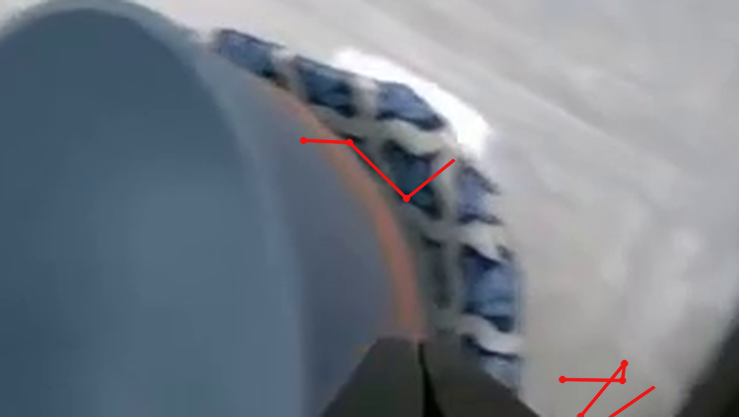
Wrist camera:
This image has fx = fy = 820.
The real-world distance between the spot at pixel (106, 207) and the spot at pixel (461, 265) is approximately 10cm.
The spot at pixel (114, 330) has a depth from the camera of 21cm.
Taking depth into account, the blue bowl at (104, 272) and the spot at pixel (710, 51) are 22cm apart.
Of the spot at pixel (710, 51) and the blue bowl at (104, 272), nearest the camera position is the blue bowl at (104, 272).
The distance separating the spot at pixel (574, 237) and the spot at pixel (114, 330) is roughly 16cm.
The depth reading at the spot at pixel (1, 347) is 20cm.
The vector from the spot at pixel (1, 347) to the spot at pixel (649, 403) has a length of 21cm.
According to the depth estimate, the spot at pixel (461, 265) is 24cm from the camera.
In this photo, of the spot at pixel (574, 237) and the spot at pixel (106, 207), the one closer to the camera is the spot at pixel (106, 207).
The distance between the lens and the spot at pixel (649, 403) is 28cm.
